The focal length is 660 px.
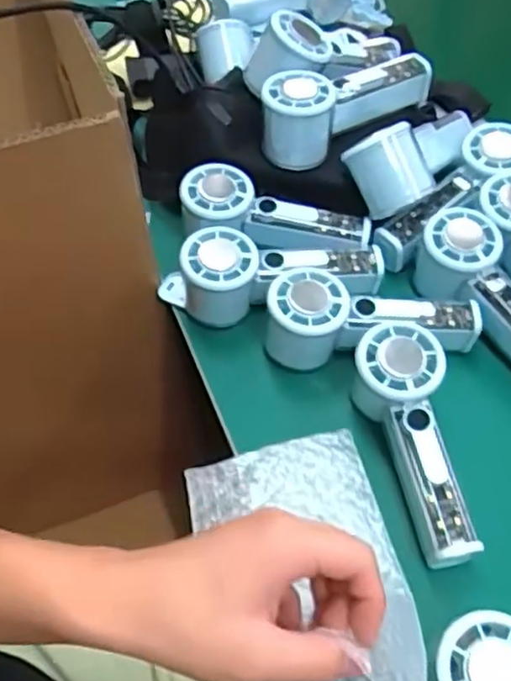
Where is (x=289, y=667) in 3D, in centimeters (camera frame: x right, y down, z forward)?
(1.5, 14.5, 29.6)

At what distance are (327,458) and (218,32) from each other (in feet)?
1.402

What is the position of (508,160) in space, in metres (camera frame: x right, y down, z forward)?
(0.205, -0.146, 0.532)

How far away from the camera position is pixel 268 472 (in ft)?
1.481

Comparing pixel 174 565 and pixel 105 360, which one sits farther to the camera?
pixel 105 360

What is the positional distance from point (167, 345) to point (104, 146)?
0.201 m

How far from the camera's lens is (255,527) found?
31.8 cm

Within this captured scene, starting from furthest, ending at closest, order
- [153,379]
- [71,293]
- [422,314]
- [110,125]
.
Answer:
[153,379], [71,293], [422,314], [110,125]

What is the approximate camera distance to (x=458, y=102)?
0.627 meters

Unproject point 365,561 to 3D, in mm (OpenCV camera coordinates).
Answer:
(51, 102, 307)

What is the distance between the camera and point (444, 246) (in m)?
0.486

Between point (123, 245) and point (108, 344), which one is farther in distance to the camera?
point (108, 344)

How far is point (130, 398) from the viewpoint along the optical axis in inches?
23.49

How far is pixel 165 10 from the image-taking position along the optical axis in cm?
67.7

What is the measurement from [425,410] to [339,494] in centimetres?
8.1

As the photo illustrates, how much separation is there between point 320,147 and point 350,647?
386mm

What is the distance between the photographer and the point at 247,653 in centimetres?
29.2

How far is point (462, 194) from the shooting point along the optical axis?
1.745 ft

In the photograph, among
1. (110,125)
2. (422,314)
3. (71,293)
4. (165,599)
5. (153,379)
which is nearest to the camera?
(165,599)

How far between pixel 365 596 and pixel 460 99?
491 mm

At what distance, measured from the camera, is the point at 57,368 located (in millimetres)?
572

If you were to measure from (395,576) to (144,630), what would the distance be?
18.1cm
